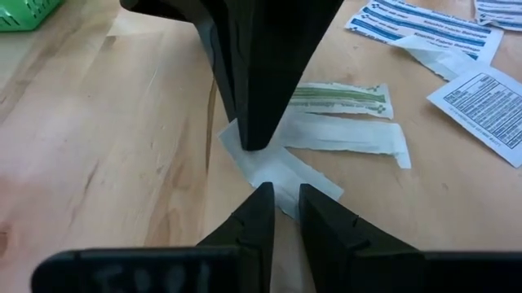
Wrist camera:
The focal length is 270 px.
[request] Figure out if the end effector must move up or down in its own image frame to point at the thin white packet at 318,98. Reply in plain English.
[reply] Head up to aim at the thin white packet at 318,98.
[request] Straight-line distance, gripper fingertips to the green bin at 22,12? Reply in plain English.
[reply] About 0.237 m.
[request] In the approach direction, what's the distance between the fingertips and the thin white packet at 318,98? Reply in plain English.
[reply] 0.049 m in the pointing direction.
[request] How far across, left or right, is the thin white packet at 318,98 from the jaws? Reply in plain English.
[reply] My estimate is 0.020 m to the right.
